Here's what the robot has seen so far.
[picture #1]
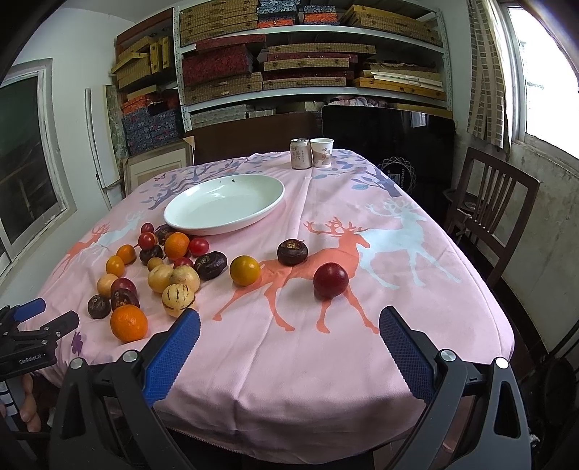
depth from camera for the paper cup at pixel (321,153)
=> The distance from the camera to the paper cup at pixel (321,153) comes out to 61.7 centimeters.
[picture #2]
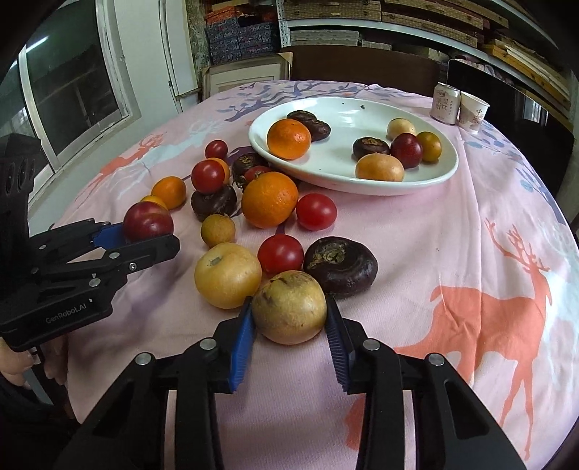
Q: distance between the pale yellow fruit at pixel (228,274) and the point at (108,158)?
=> The actual distance between the pale yellow fruit at pixel (228,274) and the point at (108,158) is close to 133.7 centimeters.
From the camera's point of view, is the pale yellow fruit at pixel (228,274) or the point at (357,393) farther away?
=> Measured from the camera, the farther of the point at (357,393) and the pale yellow fruit at pixel (228,274) is the pale yellow fruit at pixel (228,274).
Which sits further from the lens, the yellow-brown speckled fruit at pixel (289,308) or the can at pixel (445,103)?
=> When the can at pixel (445,103) and the yellow-brown speckled fruit at pixel (289,308) are compared by camera distance, the farther is the can.
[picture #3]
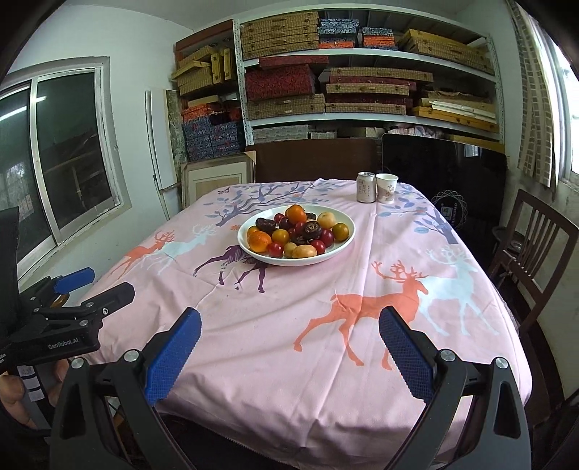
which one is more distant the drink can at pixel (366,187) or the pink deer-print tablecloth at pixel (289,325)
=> Of the drink can at pixel (366,187) and the pink deer-print tablecloth at pixel (289,325), the more distant from the viewpoint is the drink can.
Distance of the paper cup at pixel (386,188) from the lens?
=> Along the camera's viewing axis, the paper cup at pixel (386,188) is 62.4 centimeters out.
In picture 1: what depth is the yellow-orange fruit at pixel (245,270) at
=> In camera coordinates, the yellow-orange fruit at pixel (245,270) has a depth of 26.1 centimeters.
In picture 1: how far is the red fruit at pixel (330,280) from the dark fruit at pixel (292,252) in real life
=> The 3D distance between the dark fruit at pixel (292,252) and the red fruit at pixel (330,280) comes to 7.9 centimeters.
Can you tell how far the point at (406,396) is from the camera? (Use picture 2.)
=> The point at (406,396) lies at roughly 8.8 centimeters from the camera.
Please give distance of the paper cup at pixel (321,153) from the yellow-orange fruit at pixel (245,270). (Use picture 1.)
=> Straight-line distance, the paper cup at pixel (321,153) to the yellow-orange fruit at pixel (245,270): 49.2 centimeters.
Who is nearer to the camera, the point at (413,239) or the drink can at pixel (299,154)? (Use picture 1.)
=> Out of the point at (413,239) and the drink can at pixel (299,154), closest to the camera is the point at (413,239).
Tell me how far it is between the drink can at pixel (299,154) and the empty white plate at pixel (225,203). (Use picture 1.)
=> The straight-line distance between the drink can at pixel (299,154) and the empty white plate at pixel (225,203) is 29.5 centimeters.
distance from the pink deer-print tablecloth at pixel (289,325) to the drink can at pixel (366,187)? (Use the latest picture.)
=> Measured point to point, the pink deer-print tablecloth at pixel (289,325) and the drink can at pixel (366,187) are 51.8 centimeters apart.
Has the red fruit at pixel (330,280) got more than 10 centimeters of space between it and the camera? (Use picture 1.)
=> Yes.
